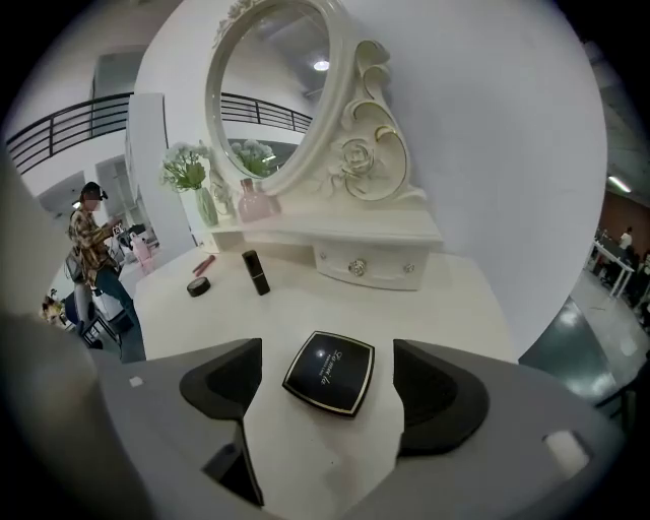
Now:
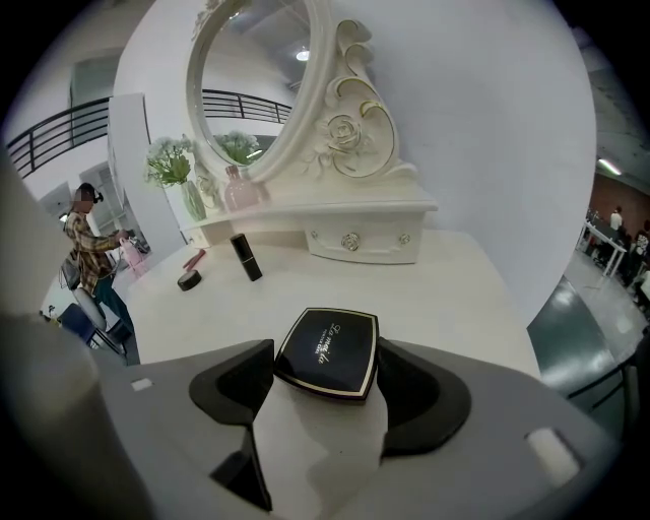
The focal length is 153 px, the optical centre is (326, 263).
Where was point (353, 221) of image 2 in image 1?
[361, 248]
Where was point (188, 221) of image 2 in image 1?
[200, 226]
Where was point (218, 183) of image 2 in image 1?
[232, 191]
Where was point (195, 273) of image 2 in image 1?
[205, 281]
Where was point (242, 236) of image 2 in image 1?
[253, 253]
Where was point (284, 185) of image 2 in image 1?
[297, 201]
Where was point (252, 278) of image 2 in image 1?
[260, 292]
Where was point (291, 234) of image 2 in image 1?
[300, 248]
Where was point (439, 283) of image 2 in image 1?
[439, 312]
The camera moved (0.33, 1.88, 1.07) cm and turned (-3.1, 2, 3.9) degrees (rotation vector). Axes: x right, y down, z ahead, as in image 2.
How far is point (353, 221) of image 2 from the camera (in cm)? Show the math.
In image 1: (361, 248)
Lens distortion: small
Corrected for the turn = (361, 248) rotated by (3.1, -2, -3.9) degrees = (354, 238)
Shift in y = 238 - 221 = 17 px
Pixels from centre = 238 - 263 = -25 px
Depth = (focal length × move down - pixels from centre × move ahead) / shift = (153 × 1.88 - (-25) × 1.07) / 17 = (287.64 - (-26.75)) / 17 = 314.39 / 17 = 18.5 cm
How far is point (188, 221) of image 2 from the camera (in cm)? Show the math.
In image 1: (200, 226)
Lens distortion: too large to triangulate
Depth by eye ≈ 39.8 cm
